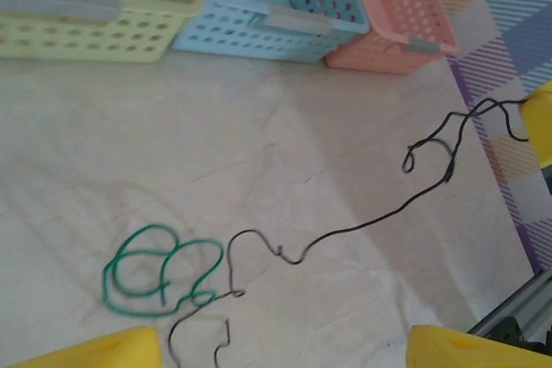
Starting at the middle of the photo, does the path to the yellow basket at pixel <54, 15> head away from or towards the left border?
towards
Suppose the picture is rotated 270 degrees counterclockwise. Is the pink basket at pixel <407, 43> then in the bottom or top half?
bottom
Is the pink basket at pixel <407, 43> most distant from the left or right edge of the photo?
left
